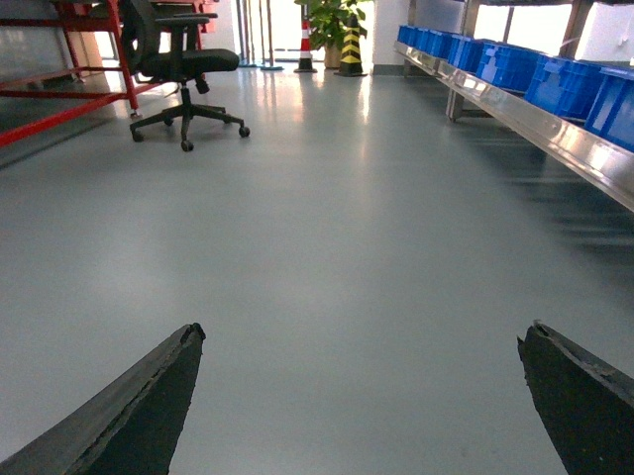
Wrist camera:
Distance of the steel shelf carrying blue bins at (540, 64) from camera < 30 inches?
no
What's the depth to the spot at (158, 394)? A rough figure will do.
around 3 inches
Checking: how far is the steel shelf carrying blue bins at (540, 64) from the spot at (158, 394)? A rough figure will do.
around 66 inches
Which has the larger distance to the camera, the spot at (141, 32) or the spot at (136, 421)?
the spot at (141, 32)
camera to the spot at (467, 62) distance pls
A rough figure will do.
around 78 inches
